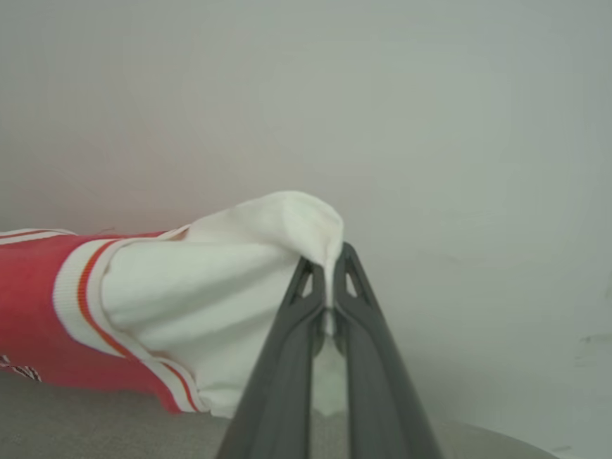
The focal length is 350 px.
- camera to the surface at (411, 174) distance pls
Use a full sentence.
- The distance from the camera to the surface at (411, 174) is 12.0 in.
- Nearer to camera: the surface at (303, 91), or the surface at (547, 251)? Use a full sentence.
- From the camera's viewpoint, the closer of the surface at (303, 91) and the surface at (547, 251) is the surface at (303, 91).
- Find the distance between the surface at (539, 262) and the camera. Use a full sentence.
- The surface at (539, 262) appears at a camera distance of 13.4 in.
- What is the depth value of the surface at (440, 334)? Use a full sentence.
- The range from the camera to the surface at (440, 334) is 16.4 in.
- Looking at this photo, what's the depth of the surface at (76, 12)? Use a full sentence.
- The camera is separated from the surface at (76, 12) by 10.4 in.
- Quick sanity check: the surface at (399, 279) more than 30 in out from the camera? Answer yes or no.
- No.
